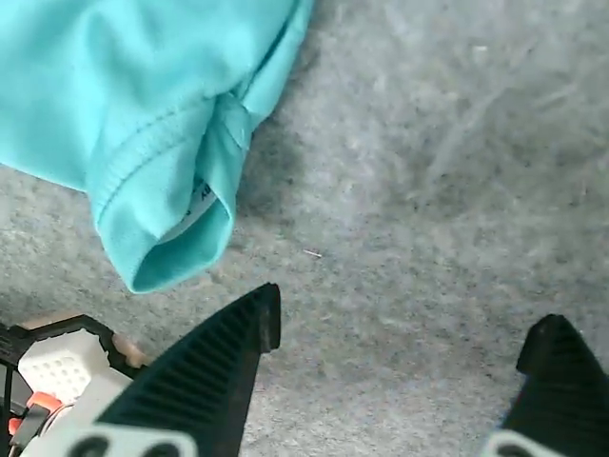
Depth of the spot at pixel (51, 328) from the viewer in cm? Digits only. 23.9
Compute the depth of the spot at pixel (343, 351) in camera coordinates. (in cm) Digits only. 20.0
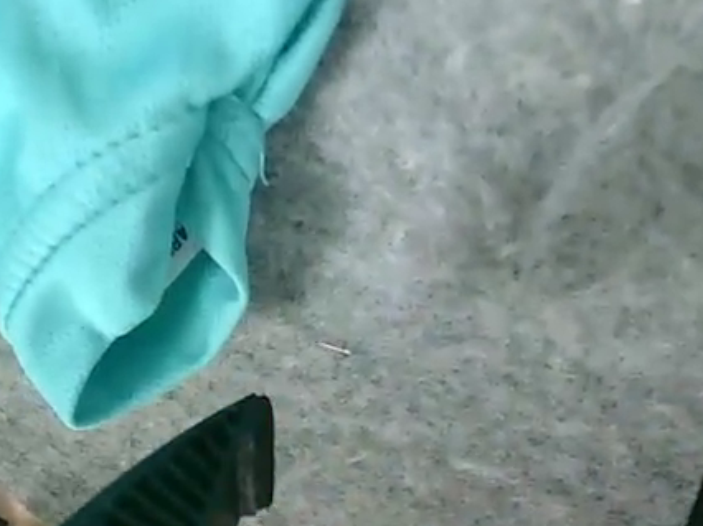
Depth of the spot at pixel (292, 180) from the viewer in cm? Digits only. 14.4
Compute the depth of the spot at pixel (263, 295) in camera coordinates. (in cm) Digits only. 16.1
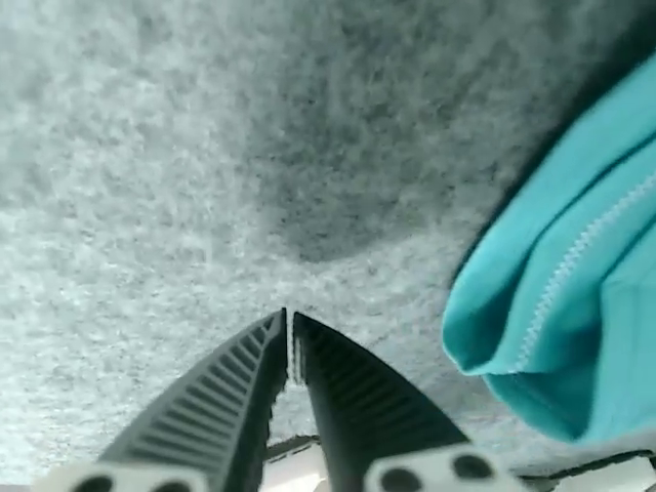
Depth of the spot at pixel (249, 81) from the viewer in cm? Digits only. 9.0
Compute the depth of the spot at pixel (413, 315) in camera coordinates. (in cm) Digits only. 15.6
